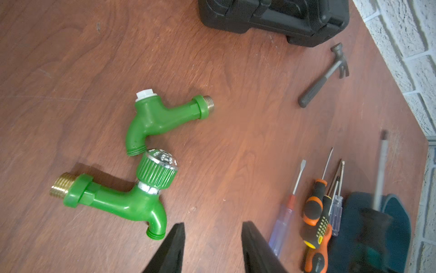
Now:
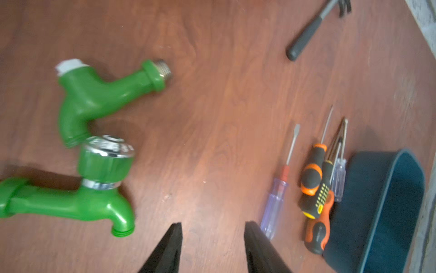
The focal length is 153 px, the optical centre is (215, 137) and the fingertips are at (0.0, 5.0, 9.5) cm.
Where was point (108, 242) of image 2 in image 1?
[139, 243]
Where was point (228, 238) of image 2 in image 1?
[237, 257]
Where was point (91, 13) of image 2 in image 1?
[161, 55]
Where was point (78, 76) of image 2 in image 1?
[150, 102]
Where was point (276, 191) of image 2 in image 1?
[283, 217]
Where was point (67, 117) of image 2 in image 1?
[135, 131]
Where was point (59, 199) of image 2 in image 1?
[116, 198]
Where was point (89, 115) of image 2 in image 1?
[151, 132]
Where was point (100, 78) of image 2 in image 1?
[163, 105]
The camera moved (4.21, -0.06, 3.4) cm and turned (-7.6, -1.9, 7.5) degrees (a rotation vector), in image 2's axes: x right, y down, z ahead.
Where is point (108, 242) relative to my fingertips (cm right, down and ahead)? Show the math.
In image 1: (139, 243)
Lens distortion: small
With the camera's turn undone = (139, 243) rotated by (7.6, 1.9, -7.5) degrees = (163, 222)
Shift in x = 163 − 108 = 55 px
Pixels from centre = 163 − 215 = -52 px
Depth = (focal length × move right − pixels from centre × move ahead) ÷ shift = (153 × 4.21 − (-52) × 3.4) ÷ 55 = (644.13 − (-176.8)) ÷ 55 = 820.93 ÷ 55 = 14.9 cm
Right of the camera ≈ -10.5 cm
Down from the camera ≈ 9.6 cm
From the fingertips = (right, down, depth) − fingertips = (-10.5, 9.6, 14.9) − (0.0, 5.0, 9.5) = (-10.5, 4.6, 5.4) cm
Would the fingertips close on that exact spot? no
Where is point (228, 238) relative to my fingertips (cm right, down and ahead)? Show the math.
In image 1: (237, 257)
Lens distortion: small
With the camera's turn undone = (237, 257) rotated by (7.6, 1.9, -7.5) degrees = (253, 224)
Shift in x = 253 − 228 = 25 px
Pixels from centre = 253 − 215 = 38 px
Depth = (focal length × move right − pixels from centre × move ahead) ÷ shift = (153 × 4.21 − 38 × 3.4) ÷ 25 = (644.13 − 129.2) ÷ 25 = 514.93 ÷ 25 = 20.6 cm
Right of the camera ≈ 1.7 cm
Down from the camera ≈ 12.7 cm
From the fingertips = (right, down, depth) − fingertips = (1.7, 12.7, 20.6) − (0.0, 5.0, 9.5) = (1.7, 7.7, 11.1) cm
Would the fingertips close on that exact spot? no
